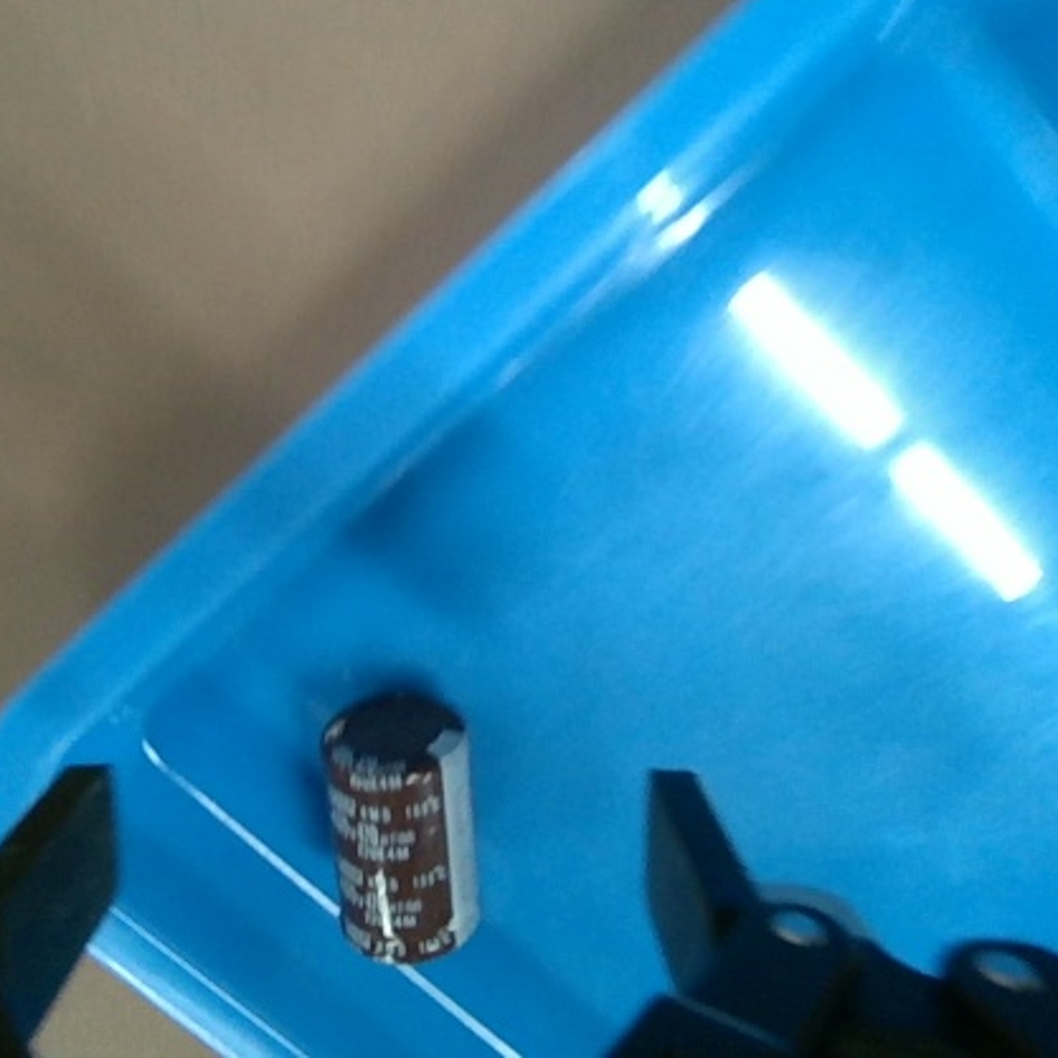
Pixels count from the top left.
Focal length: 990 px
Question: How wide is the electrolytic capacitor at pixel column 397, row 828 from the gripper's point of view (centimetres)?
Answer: 2.9 centimetres

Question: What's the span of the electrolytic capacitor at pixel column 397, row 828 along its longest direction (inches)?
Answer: 2.2 inches

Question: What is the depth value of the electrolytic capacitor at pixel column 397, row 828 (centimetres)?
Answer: 19.5 centimetres

